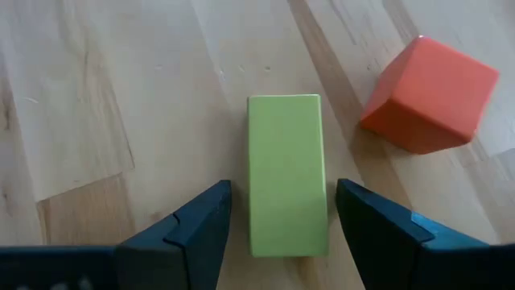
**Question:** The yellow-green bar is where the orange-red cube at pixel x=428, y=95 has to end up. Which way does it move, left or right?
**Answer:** Left.

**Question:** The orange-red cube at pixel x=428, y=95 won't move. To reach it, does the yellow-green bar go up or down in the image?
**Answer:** Up.

